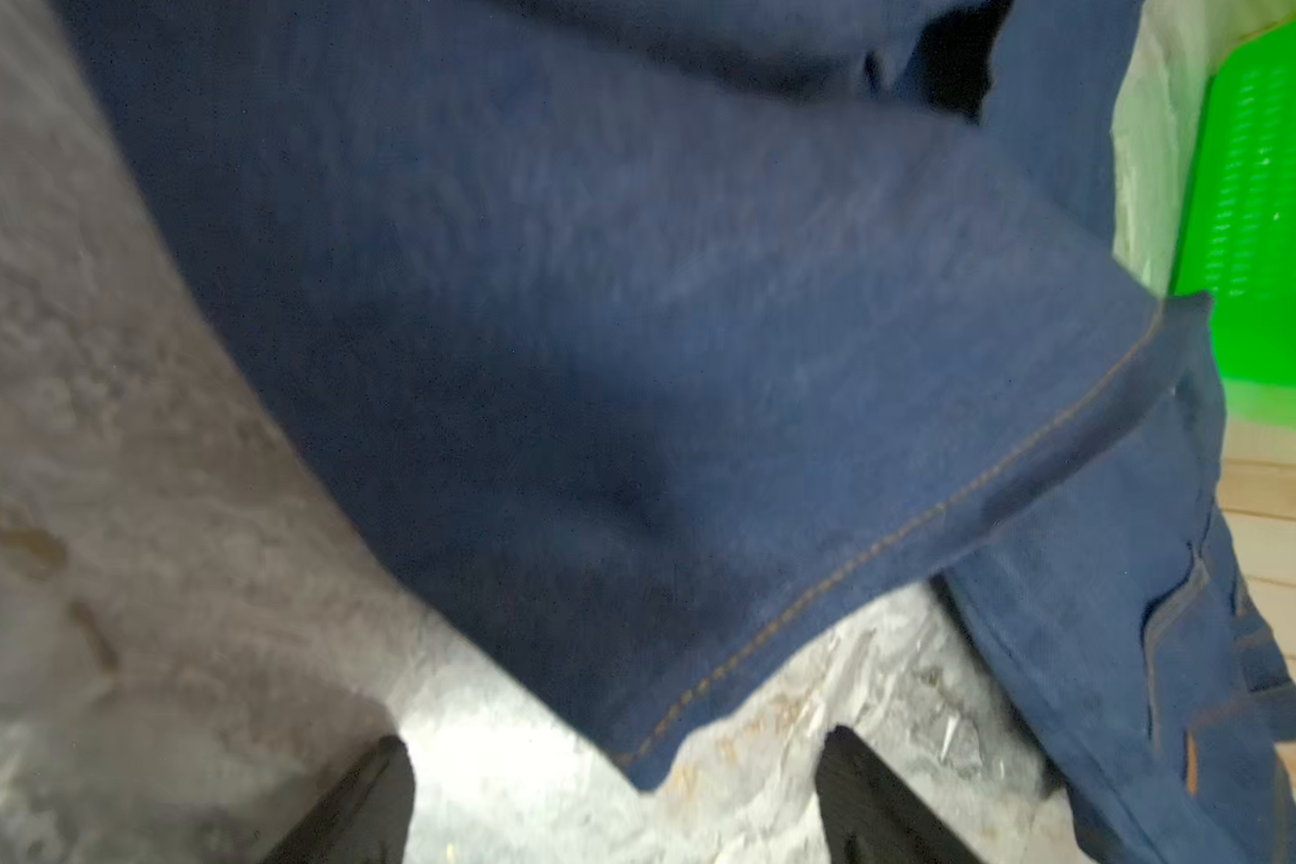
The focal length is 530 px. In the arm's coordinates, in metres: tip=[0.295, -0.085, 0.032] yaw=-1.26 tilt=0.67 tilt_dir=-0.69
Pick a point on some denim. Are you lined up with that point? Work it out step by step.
Denim: at (750, 254)
Where the gripper would land if it went straight down: (544, 700)
Offset right in the picture ≈ 0.016 m
Offset up in the picture ≈ 0.081 m
Picture right, in the arm's axes = (cos(yaw), sin(yaw)) = (cos(-1.26), sin(-1.26)) = (0.306, -0.952)
Picture up, in the arm's axes = (-sin(yaw), cos(yaw)) = (0.952, 0.306)
Move = offset right × picture right + offset up × picture up = 0.016 × (0.306, -0.952) + 0.081 × (0.952, 0.306) = (0.082, 0.010) m
Target = tip + move = (0.295, -0.085) + (0.082, 0.010) = (0.377, -0.075) m
Length of the move = √(0.082² + 0.010²) = 0.083 m
Lined up (within 0.02 m)? 0.083 ≥ 0.02, so no
